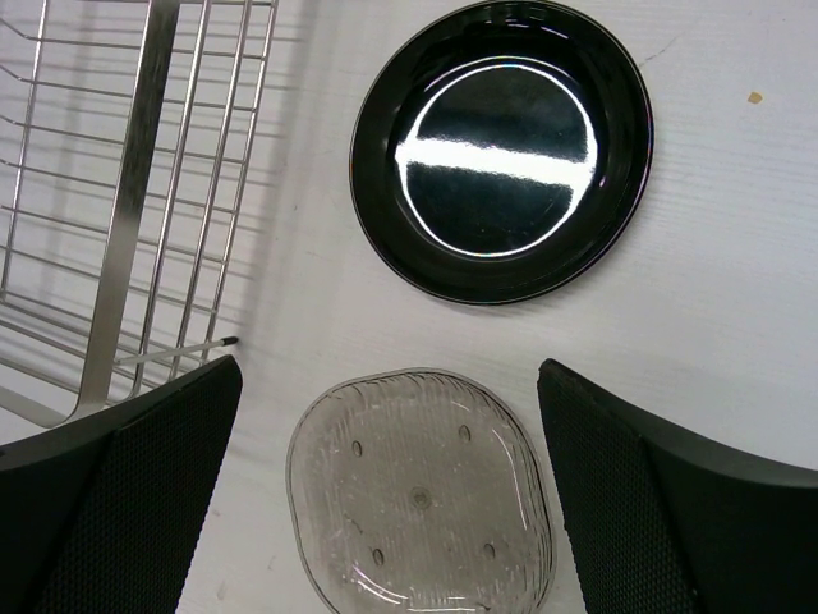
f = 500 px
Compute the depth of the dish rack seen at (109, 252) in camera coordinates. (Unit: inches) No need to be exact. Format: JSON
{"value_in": 8}
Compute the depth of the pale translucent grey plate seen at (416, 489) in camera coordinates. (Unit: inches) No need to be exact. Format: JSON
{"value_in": 11}
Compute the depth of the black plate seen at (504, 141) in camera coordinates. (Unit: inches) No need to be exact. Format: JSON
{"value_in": 10}
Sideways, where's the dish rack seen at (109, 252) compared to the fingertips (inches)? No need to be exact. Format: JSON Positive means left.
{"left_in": 5}
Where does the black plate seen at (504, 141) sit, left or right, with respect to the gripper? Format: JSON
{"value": "right"}
